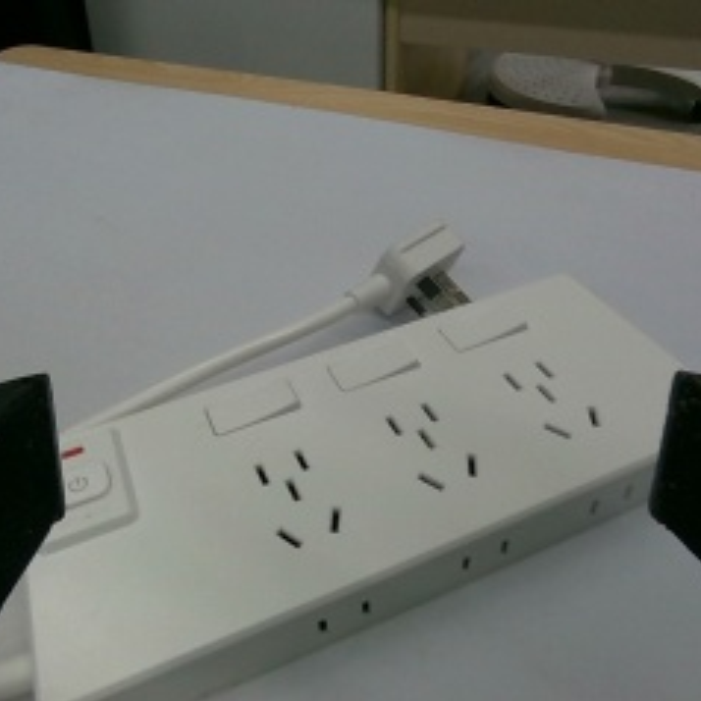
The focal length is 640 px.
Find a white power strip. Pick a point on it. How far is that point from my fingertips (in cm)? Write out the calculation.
Where the fingertips would meet: pixel (350, 390), depth ≈ 11.2 cm
White power strip: pixel (298, 499), depth ≈ 18.1 cm
Ahead = object depth − fingertip depth = 18.1 − 11.2 = 6.9 cm
Right of the fingertips ≈ -0.9 cm
Down from the fingertips ≈ 3.5 cm
Total distance = √(ahead² + right² + down²) = √(6.9² + (-0.9)² + 3.5²) = 7.8 cm
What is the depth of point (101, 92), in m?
0.498
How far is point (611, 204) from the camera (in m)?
0.326
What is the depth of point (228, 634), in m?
0.154
